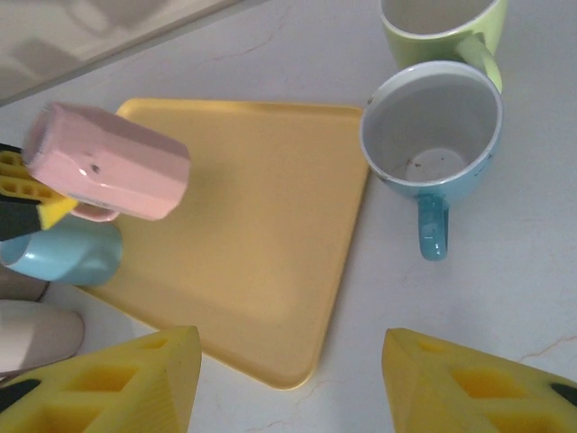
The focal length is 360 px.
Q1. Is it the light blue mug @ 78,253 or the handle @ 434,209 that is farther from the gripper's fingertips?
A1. The light blue mug

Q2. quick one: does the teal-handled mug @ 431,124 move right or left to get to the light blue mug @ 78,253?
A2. Left

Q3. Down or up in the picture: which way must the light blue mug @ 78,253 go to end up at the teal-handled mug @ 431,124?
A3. Up

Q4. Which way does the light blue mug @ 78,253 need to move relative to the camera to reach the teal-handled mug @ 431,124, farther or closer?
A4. Closer

